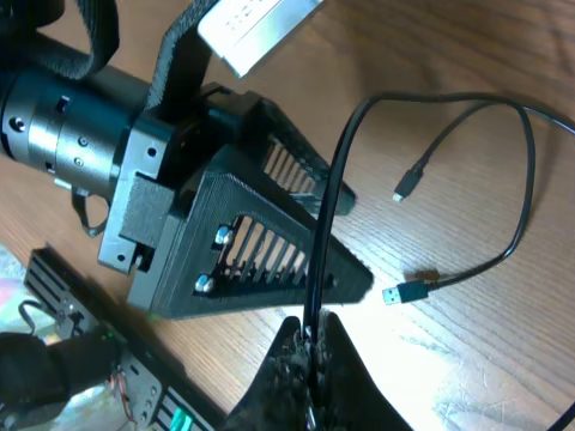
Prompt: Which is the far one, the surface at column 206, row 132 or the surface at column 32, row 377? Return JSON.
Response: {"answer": "surface at column 32, row 377"}

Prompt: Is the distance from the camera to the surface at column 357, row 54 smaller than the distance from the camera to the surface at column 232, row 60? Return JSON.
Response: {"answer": false}

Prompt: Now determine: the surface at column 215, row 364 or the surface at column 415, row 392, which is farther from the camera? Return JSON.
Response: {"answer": "surface at column 215, row 364"}

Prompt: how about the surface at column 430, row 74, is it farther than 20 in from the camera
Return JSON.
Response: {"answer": false}

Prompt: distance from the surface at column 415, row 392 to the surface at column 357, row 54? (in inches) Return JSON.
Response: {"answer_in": 11.4}

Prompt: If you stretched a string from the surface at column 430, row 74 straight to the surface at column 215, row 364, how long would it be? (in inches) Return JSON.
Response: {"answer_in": 14.2}

